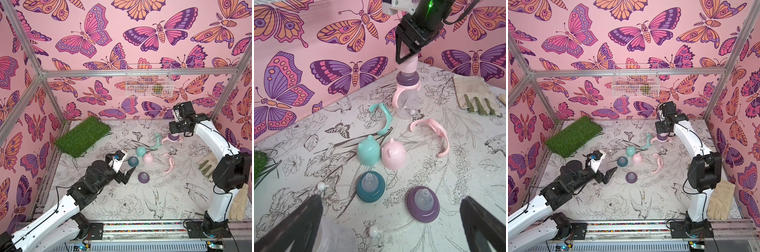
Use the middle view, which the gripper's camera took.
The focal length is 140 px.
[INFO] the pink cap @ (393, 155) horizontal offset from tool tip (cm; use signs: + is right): 0.4
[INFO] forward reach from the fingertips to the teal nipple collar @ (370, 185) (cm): 16.1
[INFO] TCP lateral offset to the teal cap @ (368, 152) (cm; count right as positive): -5.9
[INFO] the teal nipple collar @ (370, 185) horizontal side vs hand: left
